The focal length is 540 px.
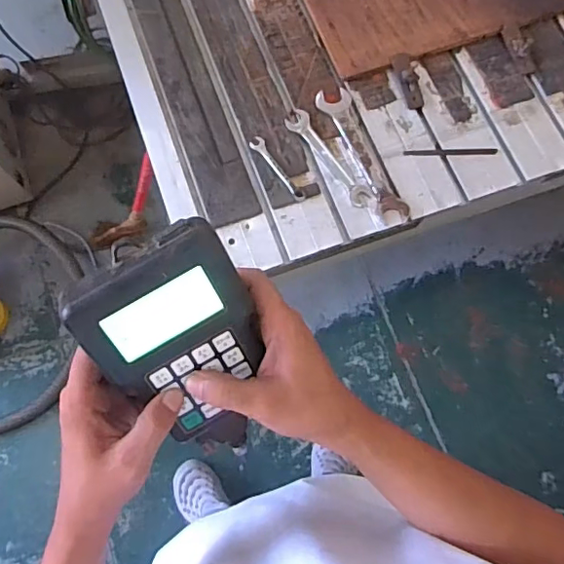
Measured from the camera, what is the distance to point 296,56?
927mm

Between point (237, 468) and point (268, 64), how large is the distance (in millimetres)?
1032

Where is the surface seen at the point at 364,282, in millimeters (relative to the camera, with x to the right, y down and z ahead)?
(235, 0, 1598)

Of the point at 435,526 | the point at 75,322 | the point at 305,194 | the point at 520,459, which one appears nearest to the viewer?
the point at 75,322

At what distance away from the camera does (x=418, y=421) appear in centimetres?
153.8

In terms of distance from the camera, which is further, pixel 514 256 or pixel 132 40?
pixel 514 256

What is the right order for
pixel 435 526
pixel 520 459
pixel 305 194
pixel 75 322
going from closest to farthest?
1. pixel 75 322
2. pixel 435 526
3. pixel 305 194
4. pixel 520 459

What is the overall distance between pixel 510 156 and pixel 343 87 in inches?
11.57

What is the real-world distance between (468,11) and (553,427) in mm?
1116

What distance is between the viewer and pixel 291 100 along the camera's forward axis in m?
0.906

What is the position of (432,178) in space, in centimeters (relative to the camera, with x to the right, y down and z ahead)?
(23.9, -16.8, 88.9)

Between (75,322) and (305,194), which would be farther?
(305,194)

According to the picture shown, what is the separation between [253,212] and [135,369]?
0.534 m

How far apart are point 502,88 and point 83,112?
1.281 metres

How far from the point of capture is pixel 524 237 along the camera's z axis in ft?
5.400

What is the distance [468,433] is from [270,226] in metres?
0.993

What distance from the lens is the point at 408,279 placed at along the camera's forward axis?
160.0 cm

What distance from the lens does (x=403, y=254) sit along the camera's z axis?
5.296 ft

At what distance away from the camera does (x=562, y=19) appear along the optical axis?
0.968m

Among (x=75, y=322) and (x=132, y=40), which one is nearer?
(x=75, y=322)

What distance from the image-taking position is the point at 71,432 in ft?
1.163

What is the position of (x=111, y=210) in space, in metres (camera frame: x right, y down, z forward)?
(-0.524, -0.219, 1.618)

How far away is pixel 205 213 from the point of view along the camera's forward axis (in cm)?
86.2
